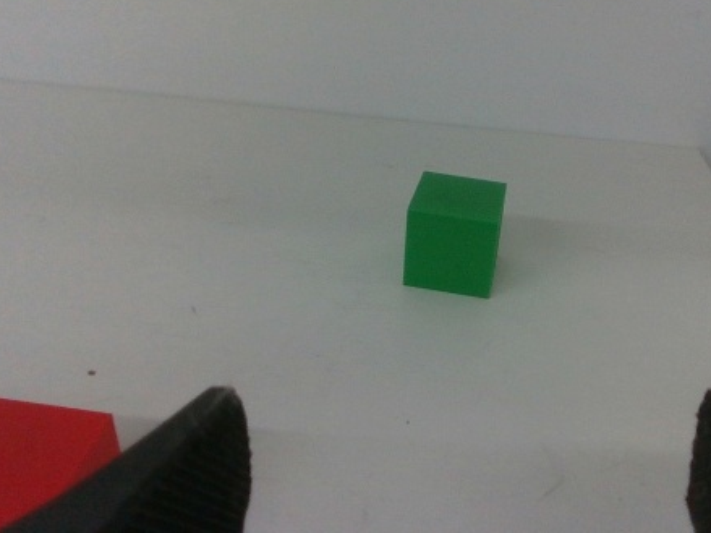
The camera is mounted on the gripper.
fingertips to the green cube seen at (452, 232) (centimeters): 27.9
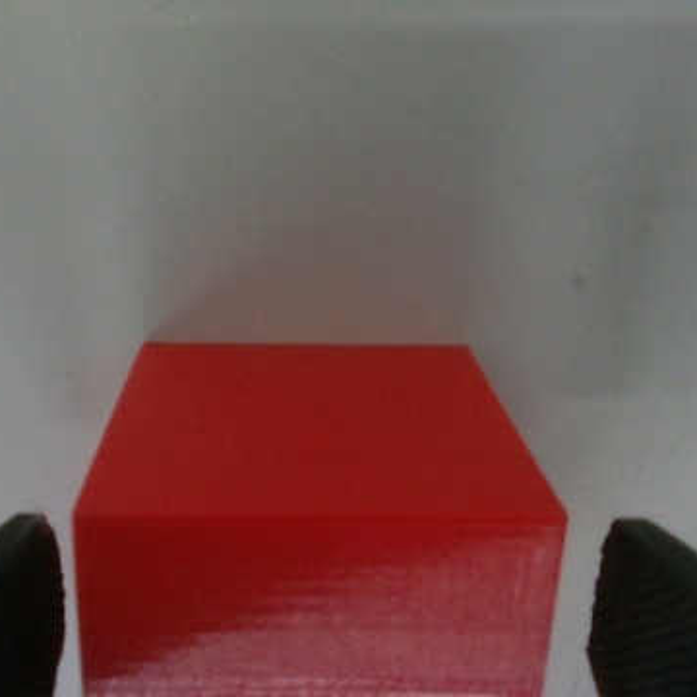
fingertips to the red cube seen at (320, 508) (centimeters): 2.5
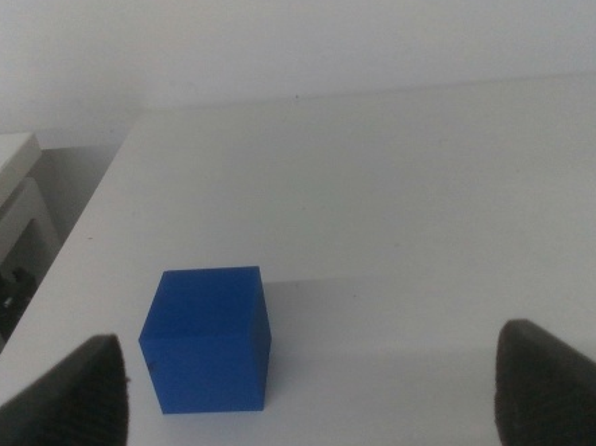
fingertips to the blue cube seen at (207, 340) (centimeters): 14.0
